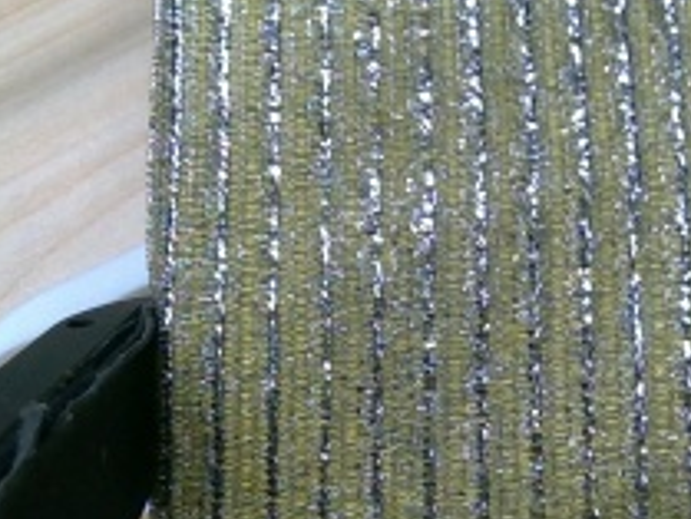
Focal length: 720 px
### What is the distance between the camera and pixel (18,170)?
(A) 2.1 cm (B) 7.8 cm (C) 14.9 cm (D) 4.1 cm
C

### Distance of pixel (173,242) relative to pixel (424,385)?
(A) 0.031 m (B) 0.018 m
A

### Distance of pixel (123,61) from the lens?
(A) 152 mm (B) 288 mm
A

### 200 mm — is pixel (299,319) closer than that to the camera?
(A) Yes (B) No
A

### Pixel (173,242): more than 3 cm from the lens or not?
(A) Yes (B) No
A

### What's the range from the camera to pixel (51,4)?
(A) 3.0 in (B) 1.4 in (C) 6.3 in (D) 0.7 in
C

